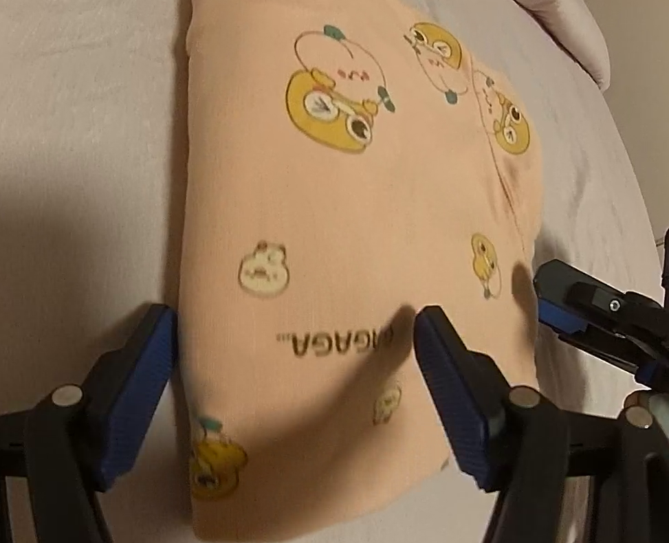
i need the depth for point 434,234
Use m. 0.137
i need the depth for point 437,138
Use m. 0.151
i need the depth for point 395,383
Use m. 0.120
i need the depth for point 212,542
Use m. 0.087
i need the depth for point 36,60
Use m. 0.088
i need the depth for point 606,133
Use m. 0.520
